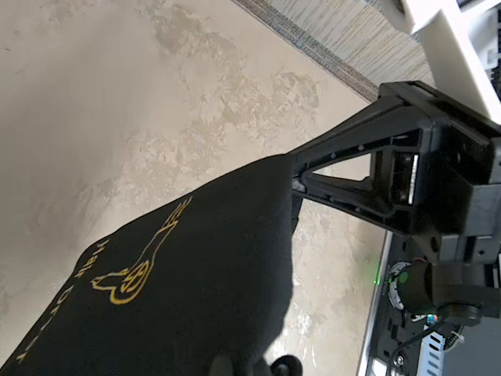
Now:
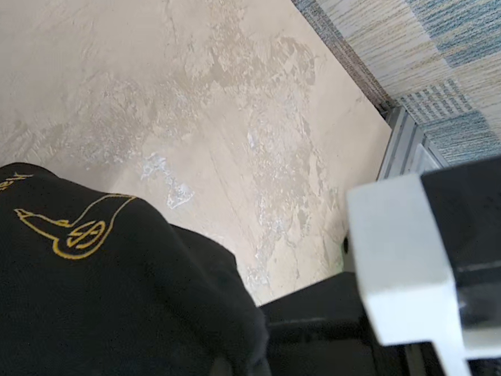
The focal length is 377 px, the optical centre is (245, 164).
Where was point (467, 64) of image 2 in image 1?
hidden
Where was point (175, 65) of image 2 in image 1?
[193, 116]
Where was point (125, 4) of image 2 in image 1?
[148, 78]
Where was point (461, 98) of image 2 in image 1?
hidden
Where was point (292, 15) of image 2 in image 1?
[289, 53]
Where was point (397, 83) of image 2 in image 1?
hidden
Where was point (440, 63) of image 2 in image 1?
hidden
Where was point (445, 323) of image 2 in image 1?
moved
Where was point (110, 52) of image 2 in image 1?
[140, 117]
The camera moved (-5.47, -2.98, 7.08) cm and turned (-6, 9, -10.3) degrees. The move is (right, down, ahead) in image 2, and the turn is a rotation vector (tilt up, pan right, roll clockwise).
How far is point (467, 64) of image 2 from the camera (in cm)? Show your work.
Match in image 1: hidden, so can't triangulate
Depth by eye ≈ 53.4 cm
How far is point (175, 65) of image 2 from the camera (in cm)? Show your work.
Match in image 1: (193, 116)
Lens distortion: small, but non-square pixels can throw off triangulation
Depth by eye ≈ 41.0 cm
